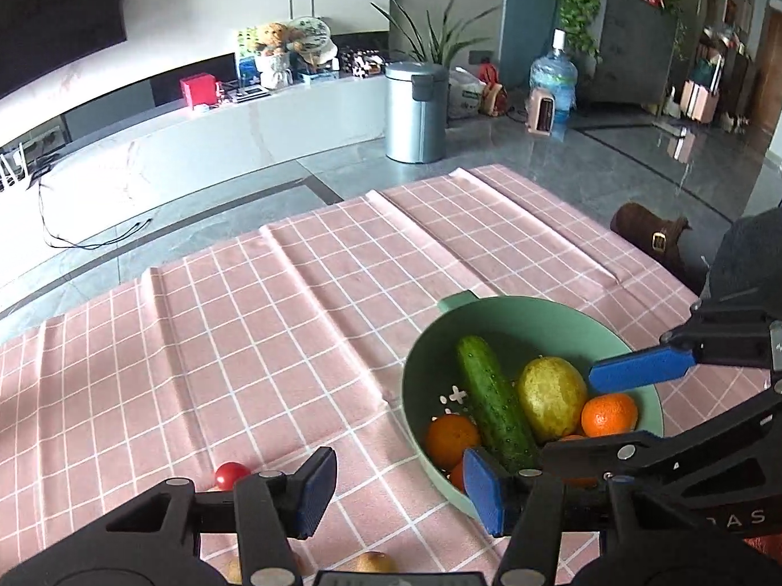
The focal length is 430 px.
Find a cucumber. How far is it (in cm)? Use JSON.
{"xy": [491, 396], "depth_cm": 30.5}
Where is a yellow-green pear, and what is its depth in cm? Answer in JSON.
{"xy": [551, 396], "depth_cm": 30.5}
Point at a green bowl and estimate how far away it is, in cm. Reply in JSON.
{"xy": [517, 316], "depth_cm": 34.8}
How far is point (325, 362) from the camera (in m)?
0.393
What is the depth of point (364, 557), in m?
0.261
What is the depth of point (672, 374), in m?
0.175
